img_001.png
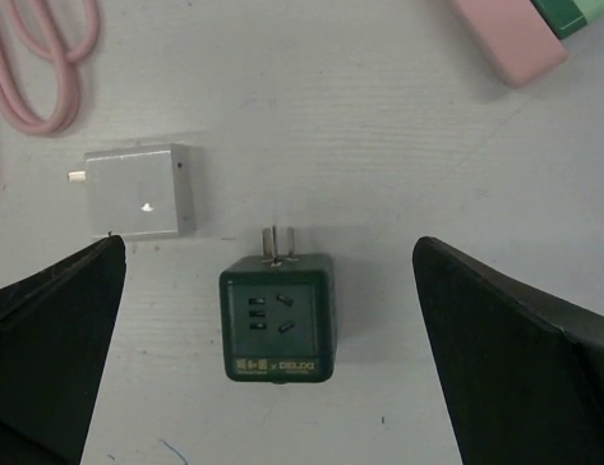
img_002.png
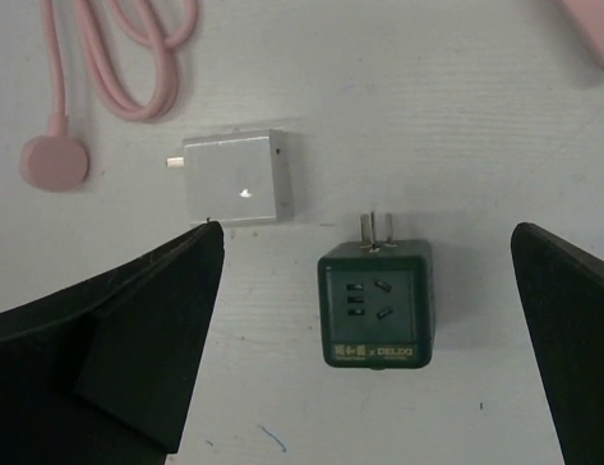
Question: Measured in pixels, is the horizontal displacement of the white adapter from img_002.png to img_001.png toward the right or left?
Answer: Left.

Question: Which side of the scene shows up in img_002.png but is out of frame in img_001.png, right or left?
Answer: Left.

